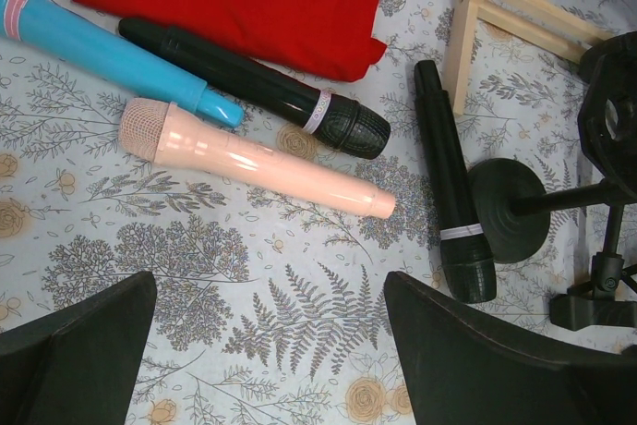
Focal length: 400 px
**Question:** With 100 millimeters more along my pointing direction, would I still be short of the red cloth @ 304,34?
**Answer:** Yes.

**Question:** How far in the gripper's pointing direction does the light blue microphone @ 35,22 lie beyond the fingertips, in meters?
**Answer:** 0.202 meters more.

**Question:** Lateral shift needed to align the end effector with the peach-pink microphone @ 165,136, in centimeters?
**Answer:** About 7.7 centimeters left, I think.

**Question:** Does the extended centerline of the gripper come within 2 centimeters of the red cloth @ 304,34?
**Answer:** No.

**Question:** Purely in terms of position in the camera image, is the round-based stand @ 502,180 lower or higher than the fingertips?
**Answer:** The round-based stand @ 502,180 is higher in the camera image.

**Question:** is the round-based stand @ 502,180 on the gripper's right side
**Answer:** Yes.

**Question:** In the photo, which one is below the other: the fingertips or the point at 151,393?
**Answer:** The point at 151,393 appears below the fingertips in the photo.

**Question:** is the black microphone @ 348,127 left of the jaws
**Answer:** No.

